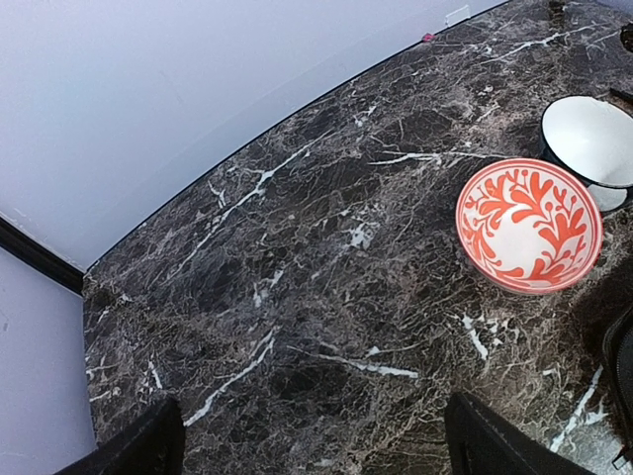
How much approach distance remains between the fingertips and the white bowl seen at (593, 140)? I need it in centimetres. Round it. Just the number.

19

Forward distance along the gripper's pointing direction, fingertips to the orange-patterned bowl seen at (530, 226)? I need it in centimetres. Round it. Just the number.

16

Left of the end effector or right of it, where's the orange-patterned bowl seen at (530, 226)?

right

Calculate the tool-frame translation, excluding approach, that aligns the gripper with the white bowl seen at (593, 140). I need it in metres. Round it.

right by 0.27; up by 0.08

